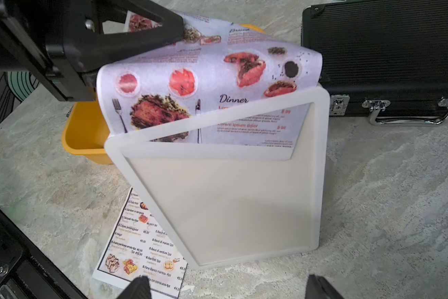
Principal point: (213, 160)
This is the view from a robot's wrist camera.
xyz of the DIM SUM INN menu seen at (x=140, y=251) relative to the camera, in inches, axes x right, y down, z forward.
(-4.7, 5.0, 13.4)

